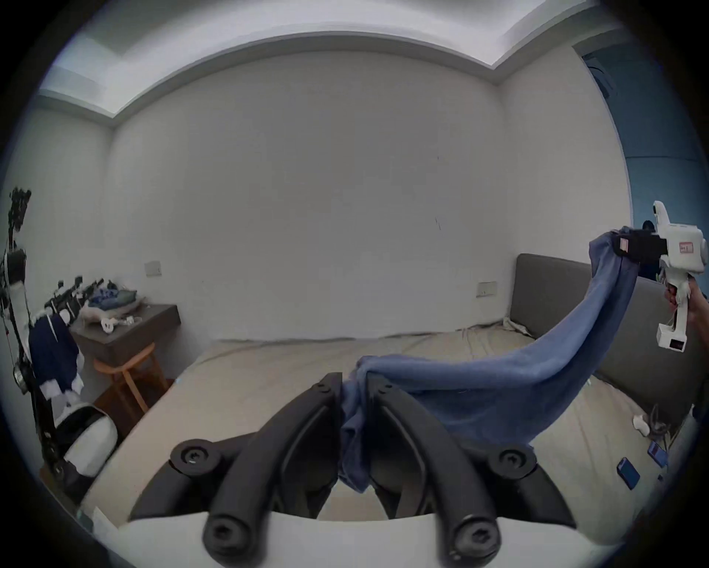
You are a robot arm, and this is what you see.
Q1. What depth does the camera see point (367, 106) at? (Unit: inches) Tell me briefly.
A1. Approximately 35.5 inches.

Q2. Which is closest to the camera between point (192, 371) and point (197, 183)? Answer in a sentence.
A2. That's point (192, 371).

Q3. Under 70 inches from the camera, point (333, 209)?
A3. yes

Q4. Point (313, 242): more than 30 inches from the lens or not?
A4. yes

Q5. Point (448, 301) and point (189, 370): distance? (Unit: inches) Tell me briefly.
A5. Straight line: 58.6 inches.

